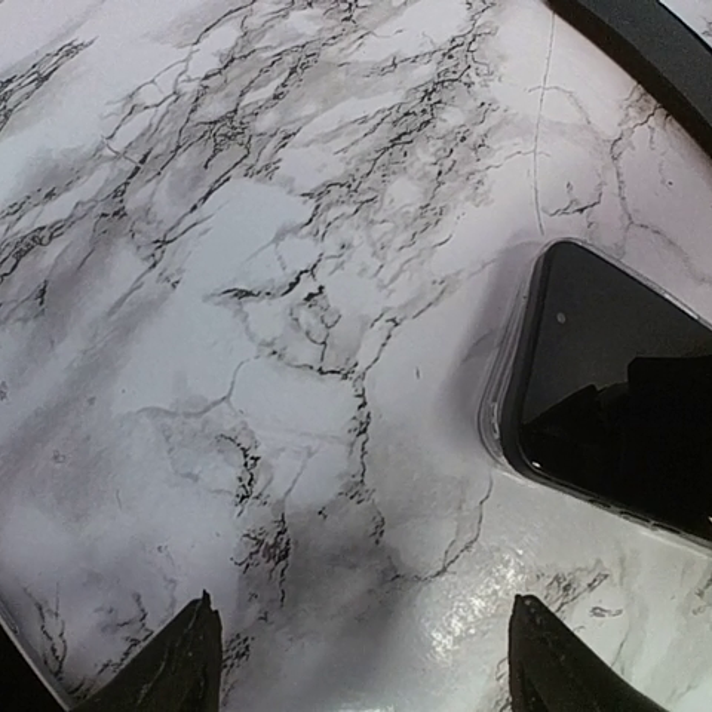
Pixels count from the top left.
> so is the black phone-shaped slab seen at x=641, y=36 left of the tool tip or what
Nope
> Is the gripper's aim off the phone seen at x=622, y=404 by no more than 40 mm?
Nope
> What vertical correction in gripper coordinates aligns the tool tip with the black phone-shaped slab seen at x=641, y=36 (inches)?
6 in up
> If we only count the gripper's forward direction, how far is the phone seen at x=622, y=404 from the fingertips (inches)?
Approximately 2 in
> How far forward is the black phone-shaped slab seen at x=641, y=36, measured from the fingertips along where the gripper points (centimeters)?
Approximately 17 cm
